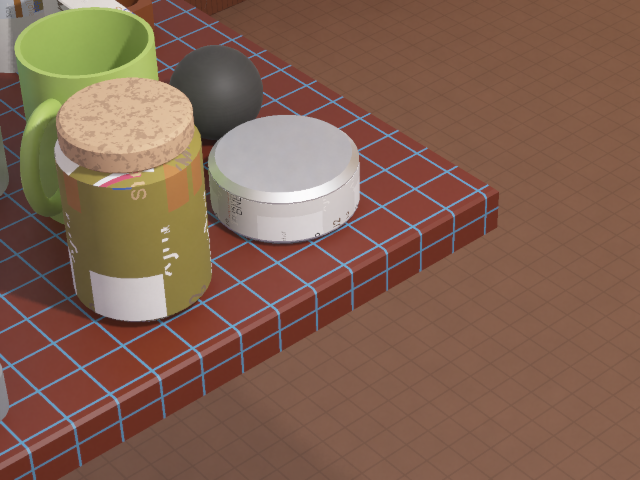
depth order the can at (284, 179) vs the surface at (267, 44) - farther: surface at (267, 44)
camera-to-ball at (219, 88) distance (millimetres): 939
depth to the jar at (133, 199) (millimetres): 789
